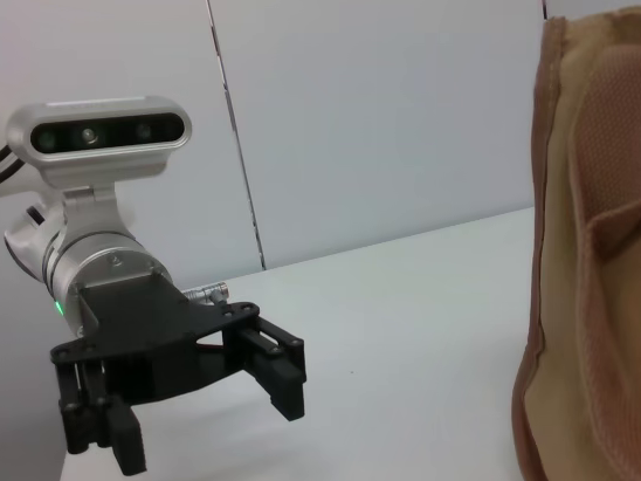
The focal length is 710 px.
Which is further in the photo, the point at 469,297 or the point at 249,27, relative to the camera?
the point at 249,27

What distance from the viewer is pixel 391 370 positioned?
1.633 feet

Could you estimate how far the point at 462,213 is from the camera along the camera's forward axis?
34.80 inches

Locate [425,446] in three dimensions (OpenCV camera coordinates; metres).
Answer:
(0.058, 0.114, 0.393)

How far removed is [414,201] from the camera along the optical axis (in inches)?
34.18

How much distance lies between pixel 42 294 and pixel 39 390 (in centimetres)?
11.3

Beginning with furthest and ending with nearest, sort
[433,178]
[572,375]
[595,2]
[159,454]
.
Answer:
[433,178]
[595,2]
[159,454]
[572,375]

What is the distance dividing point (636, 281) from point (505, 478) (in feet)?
0.485

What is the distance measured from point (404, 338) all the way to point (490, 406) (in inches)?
5.27

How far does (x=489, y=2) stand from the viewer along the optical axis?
840mm

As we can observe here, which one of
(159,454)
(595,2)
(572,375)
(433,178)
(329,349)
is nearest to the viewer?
(572,375)

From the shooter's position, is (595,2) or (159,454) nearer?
(159,454)

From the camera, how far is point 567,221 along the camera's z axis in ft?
0.862

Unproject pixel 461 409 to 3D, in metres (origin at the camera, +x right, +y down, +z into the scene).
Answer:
(0.085, 0.102, 0.426)

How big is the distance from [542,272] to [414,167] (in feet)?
1.913

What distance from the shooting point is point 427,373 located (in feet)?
1.582

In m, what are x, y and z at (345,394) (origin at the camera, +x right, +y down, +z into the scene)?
(0.017, 0.103, 0.474)

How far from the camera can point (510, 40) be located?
0.853 meters

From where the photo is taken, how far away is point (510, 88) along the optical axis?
2.838 feet

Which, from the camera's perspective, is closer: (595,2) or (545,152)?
(545,152)

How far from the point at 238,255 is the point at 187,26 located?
0.260 m

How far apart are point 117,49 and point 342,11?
0.250 meters

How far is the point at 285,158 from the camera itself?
82.5 cm
